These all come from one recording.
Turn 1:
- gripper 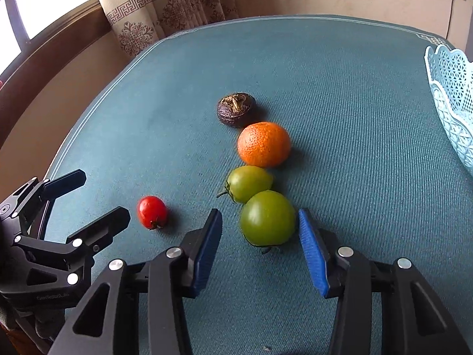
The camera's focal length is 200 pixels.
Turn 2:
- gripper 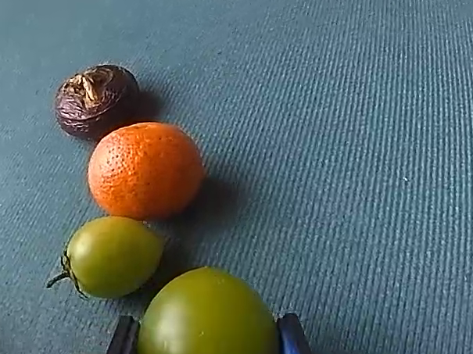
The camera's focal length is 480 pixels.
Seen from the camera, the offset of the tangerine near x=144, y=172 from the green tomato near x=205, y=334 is 0.020 metres left, 0.038 metres up and 0.051 metres forward.
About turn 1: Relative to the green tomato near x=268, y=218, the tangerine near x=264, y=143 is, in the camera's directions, 0.001 metres left, 0.044 metres up and 0.026 metres forward.
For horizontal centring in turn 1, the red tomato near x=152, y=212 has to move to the right.
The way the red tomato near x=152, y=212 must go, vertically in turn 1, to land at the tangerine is up.
